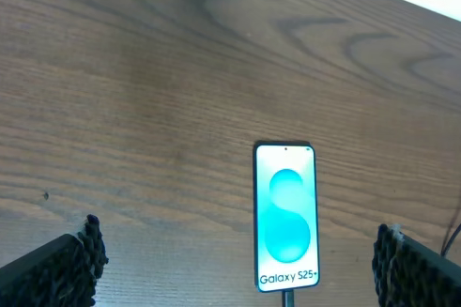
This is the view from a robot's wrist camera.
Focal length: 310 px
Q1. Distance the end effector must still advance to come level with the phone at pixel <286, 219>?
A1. About 19.1 cm

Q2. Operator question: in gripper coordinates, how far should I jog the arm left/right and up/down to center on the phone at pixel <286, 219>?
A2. 4.9 cm to the right, then 15.5 cm down

